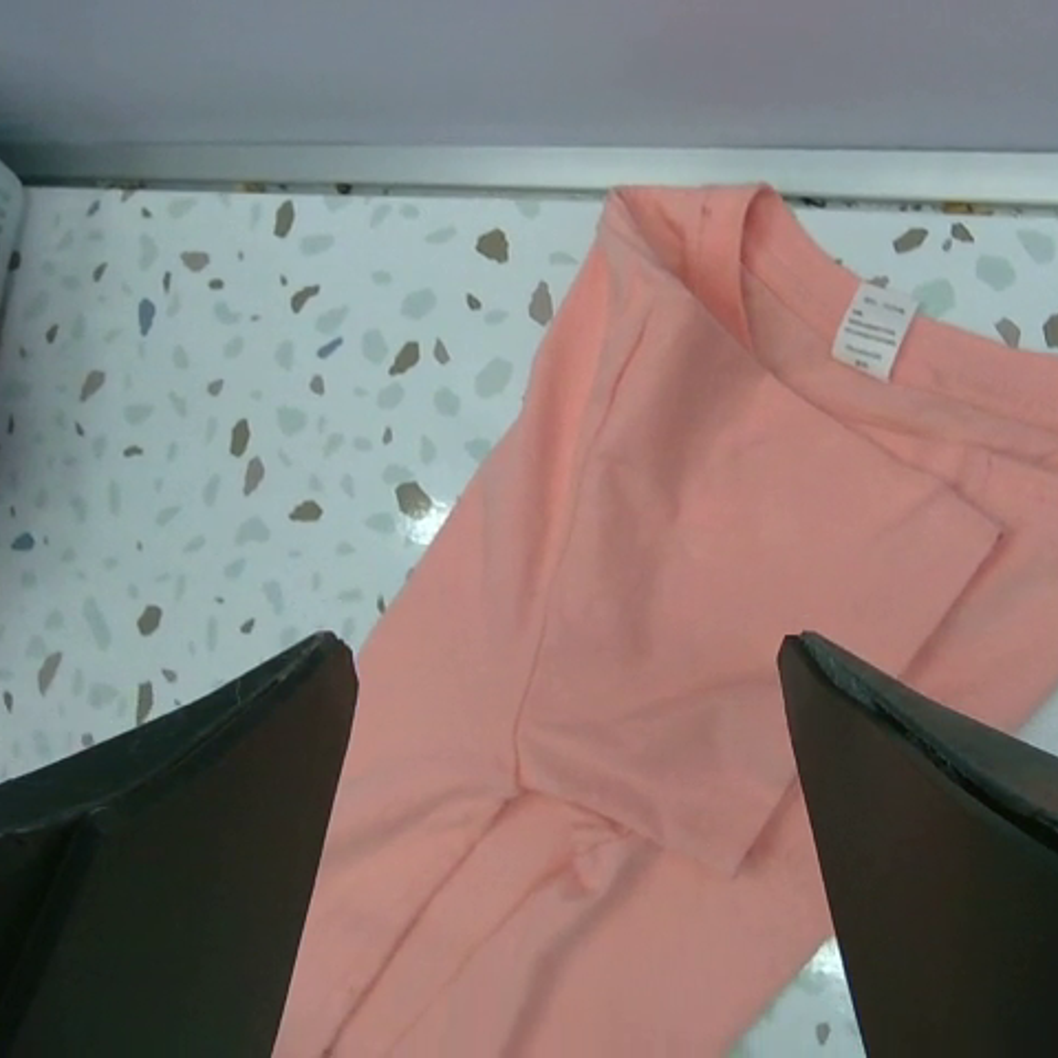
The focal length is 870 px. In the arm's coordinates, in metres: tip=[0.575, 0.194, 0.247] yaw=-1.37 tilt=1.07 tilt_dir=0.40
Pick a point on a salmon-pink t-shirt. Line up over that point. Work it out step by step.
Salmon-pink t-shirt: at (569, 869)
Where the gripper would land: (755, 665)
Error right in the picture ≈ -0.084 m
Error up in the picture ≈ -0.088 m
Picture right, in the arm's axes = (cos(yaw), sin(yaw)) = (cos(-1.37), sin(-1.37)) = (0.199, -0.980)
Picture up, in the arm's axes = (-sin(yaw), cos(yaw)) = (0.980, 0.199)
Move = error right × picture right + error up × picture up = -0.084 × (0.199, -0.980) + (-0.088) × (0.980, 0.199) = (-0.103, 0.065) m
Target = tip + move = (0.575, 0.194) + (-0.103, 0.065) = (0.472, 0.259) m
Length of the move = √((-0.103)² + 0.065²) = 0.122 m
Lined up to begin with (within 0.02 m)? 0.122 ≥ 0.02, so no
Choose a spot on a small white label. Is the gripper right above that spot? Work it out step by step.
Small white label: at (878, 318)
Where the gripper would land: (755, 665)
Error right in the picture ≈ 0.056 m
Error up in the picture ≈ 0.139 m
Picture right, in the arm's axes = (cos(yaw), sin(yaw)) = (cos(-1.37), sin(-1.37)) = (0.199, -0.980)
Picture up, in the arm's axes = (-sin(yaw), cos(yaw)) = (0.980, 0.199)
Move = error right × picture right + error up × picture up = 0.056 × (0.199, -0.980) + 0.139 × (0.980, 0.199) = (0.147, -0.027) m
Target = tip + move = (0.575, 0.194) + (0.147, -0.027) = (0.722, 0.167) m
Length of the move = √(0.147² + (-0.027)²) = 0.149 m
Lined up (within 0.02 m)? 0.149 ≥ 0.02, so no
